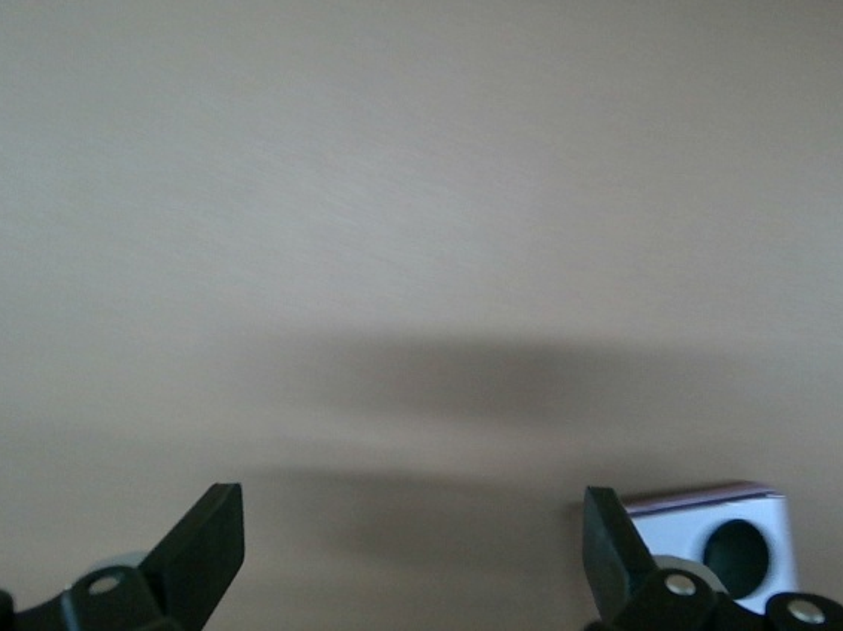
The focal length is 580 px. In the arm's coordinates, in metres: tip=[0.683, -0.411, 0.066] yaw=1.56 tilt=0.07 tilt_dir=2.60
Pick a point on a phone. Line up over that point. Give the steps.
Phone: pixel (709, 536)
Going straight down, the gripper lands at: (421, 423)
Error right in the picture ≈ 0.118 m
Error up in the picture ≈ -0.047 m
Picture right, in the arm's axes = (cos(yaw), sin(yaw)) = (cos(1.56), sin(1.56)) = (0.011, 1.000)
Picture up, in the arm's axes = (-sin(yaw), cos(yaw)) = (-1.000, 0.011)
Move = error right × picture right + error up × picture up = 0.118 × (0.011, 1.000) + (-0.047) × (-1.000, 0.011) = (0.048, 0.117) m
New position = tip + move = (0.683, -0.411) + (0.048, 0.117) = (0.731, -0.294) m
Length of the move = √(0.048² + 0.117²) = 0.126 m
Lined up before moving (within 0.02 m)? 0.126 ≥ 0.02, so no
